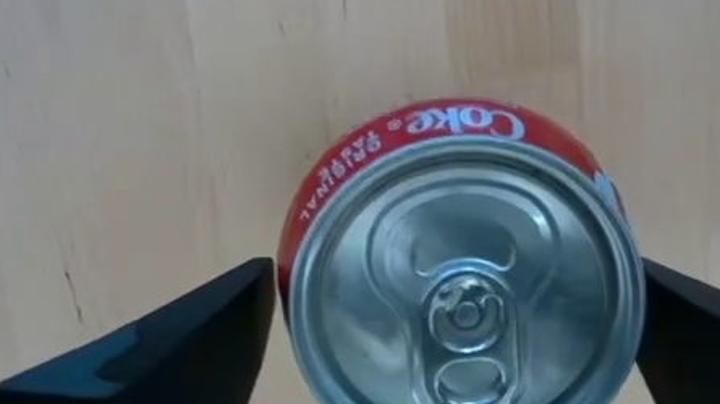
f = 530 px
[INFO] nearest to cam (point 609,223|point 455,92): Point 609,223.
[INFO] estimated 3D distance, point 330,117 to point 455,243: 12 cm.
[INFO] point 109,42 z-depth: 20 cm.
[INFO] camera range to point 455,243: 9 cm.
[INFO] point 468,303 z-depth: 9 cm.
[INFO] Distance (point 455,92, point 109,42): 13 cm.
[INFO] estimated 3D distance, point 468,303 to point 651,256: 14 cm.
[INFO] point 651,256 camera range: 20 cm.
